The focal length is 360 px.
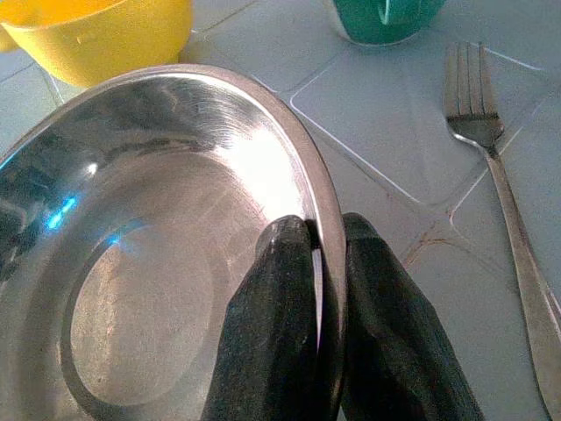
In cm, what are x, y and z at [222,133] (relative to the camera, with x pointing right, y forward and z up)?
(-2.1, 13.1, 2.6)

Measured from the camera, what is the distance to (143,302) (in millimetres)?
132

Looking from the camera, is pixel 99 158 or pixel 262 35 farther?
pixel 262 35

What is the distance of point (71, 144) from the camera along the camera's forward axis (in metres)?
0.150

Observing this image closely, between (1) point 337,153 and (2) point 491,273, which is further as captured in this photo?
(1) point 337,153

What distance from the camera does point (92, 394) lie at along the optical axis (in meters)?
0.125

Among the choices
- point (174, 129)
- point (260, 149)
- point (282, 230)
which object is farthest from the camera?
point (174, 129)

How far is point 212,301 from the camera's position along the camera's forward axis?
12.2 cm

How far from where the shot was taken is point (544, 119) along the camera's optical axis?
15.5 cm

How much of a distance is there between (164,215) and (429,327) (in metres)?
0.116

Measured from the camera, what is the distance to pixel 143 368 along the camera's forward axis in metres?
0.121

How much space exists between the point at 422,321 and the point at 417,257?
0.080 metres

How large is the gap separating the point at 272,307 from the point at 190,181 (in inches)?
3.73

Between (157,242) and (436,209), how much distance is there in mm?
115

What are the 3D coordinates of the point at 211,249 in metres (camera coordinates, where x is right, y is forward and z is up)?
(-0.025, 0.132, -0.017)

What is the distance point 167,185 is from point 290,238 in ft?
0.294

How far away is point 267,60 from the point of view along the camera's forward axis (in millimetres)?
244

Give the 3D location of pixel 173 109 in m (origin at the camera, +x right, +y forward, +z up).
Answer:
(-0.041, 0.136, 0.037)

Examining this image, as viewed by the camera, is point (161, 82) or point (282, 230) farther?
point (161, 82)

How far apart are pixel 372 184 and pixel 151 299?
10.4cm

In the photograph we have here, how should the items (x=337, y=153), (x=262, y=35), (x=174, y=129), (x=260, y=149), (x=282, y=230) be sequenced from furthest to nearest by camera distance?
(x=262, y=35) → (x=337, y=153) → (x=174, y=129) → (x=260, y=149) → (x=282, y=230)

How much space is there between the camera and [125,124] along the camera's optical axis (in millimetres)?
146

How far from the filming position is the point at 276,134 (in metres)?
0.097
